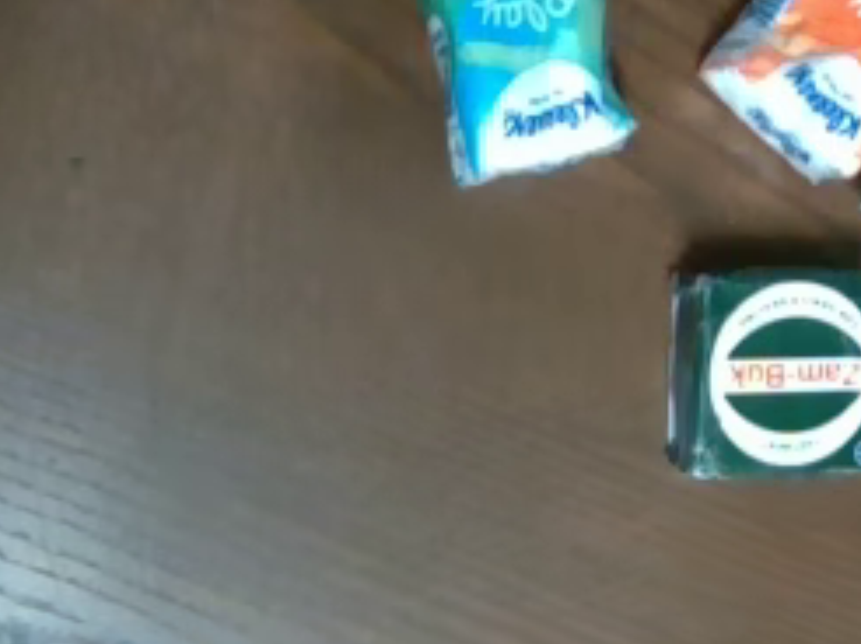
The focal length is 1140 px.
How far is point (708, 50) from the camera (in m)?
0.357
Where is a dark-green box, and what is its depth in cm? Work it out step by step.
Location: (775, 327)
Edge pixels: (778, 271), (778, 474)
Size in the image = 474 - 271 = 203 px
Physical size ≈ 6.1 cm
Distance = focal length × physical size / size in the image = 1140 × 6.1 / 203 = 34.3 cm
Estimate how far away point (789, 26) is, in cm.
33.4
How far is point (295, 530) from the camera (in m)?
0.344
